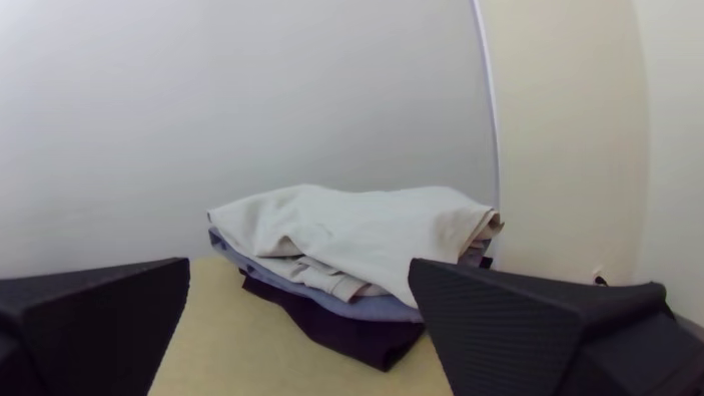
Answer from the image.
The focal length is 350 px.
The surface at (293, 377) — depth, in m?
0.260 m.
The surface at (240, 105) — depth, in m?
0.573 m.
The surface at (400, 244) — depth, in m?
0.284 m.
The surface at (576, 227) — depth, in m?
0.630 m.
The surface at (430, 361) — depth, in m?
0.260 m.
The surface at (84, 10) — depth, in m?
0.433 m.
